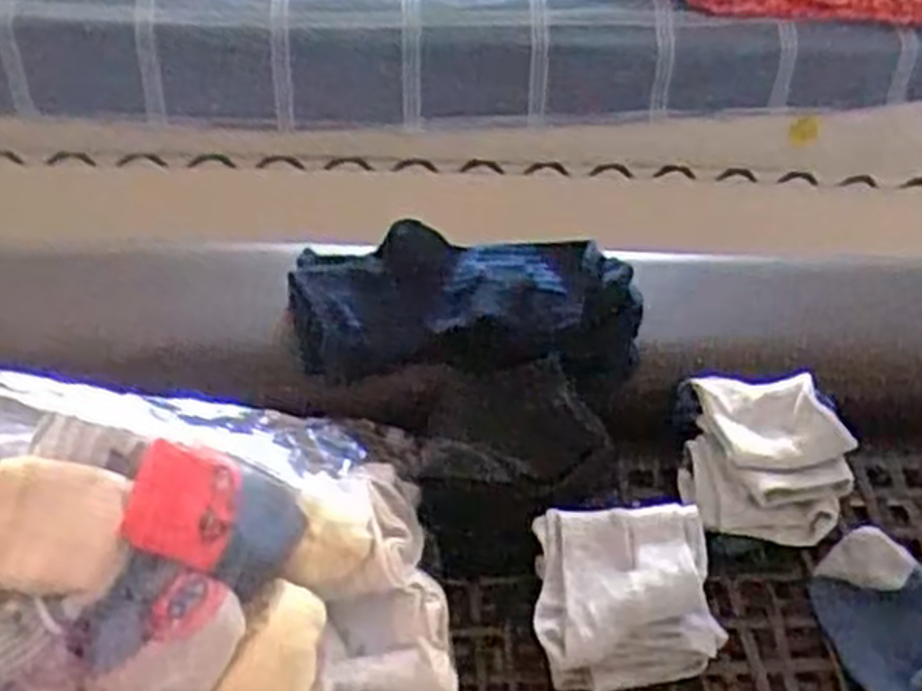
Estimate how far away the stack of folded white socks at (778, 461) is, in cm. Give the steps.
Opposite edges: (677, 474), (854, 474)
Actual span ≈ 11.4 cm
Span in pixels = 854 - 677 = 177 px
Focal length ≈ 1060 px
Depth = focal length * actual span / span in pixels = 1060 * 11.4 / 177 = 68.3 cm
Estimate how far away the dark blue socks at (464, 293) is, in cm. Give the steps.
Opposite edges: (288, 297), (642, 307)
Actual span ≈ 24.1 cm
Span in pixels = sqrt((642 - 288)^2 + (307 - 297)^2) = 354 px
Depth = focal length * actual span / span in pixels = 1060 * 24.1 / 354 = 72.2 cm
